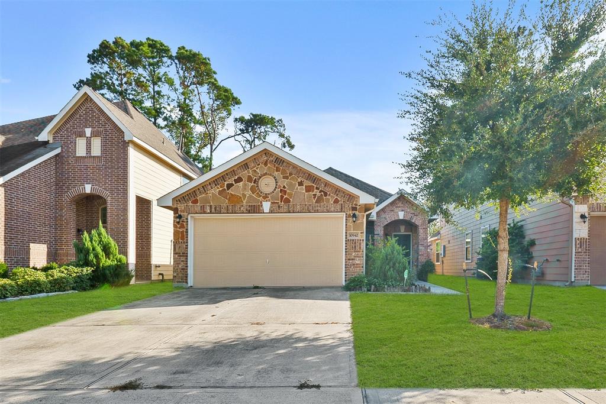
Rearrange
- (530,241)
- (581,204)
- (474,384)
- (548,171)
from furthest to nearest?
(530,241)
(581,204)
(548,171)
(474,384)

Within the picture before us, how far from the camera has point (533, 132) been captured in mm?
7660

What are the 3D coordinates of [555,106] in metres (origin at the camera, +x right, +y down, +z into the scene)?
(4.01, -1.52, 7.56)

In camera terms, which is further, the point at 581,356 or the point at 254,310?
the point at 254,310

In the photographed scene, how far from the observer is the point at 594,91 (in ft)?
25.0

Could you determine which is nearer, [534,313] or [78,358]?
[78,358]

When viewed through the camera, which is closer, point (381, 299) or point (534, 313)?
point (534, 313)

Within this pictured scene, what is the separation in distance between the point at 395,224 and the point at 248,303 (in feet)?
35.8

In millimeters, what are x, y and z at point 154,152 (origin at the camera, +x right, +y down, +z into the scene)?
(-5930, -1981, 18953)

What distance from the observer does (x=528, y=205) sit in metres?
10.5

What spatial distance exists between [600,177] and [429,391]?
18.6 feet

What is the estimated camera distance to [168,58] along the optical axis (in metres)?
32.9

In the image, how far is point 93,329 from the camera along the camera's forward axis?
8117mm

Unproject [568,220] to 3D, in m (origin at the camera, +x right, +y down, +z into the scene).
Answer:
(7.95, 0.55, 14.24)

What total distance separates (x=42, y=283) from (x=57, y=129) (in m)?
7.05

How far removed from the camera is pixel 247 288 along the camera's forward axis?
1419 cm

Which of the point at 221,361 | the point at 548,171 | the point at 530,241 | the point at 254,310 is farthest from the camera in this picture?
the point at 530,241

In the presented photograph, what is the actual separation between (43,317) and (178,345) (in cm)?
401

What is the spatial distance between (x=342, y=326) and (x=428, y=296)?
4.06 metres

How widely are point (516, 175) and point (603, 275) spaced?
9.14 metres

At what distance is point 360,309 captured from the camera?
31.4ft

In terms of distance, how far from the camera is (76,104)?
1723cm

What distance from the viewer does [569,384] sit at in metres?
5.16
